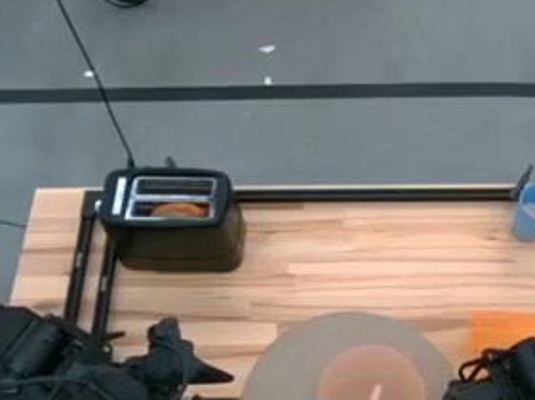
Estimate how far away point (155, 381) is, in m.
0.677
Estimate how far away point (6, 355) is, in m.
0.630
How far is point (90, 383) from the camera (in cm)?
59.5
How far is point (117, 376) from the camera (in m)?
0.608
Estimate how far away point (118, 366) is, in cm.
69.3
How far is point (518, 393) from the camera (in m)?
0.798
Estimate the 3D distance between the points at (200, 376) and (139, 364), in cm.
9.6
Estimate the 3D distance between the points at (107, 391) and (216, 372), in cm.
18.9
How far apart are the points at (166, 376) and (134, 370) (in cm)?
5.4
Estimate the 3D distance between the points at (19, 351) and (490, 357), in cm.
64.4
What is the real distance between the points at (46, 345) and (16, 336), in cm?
3.3
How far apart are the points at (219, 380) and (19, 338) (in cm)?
24.7
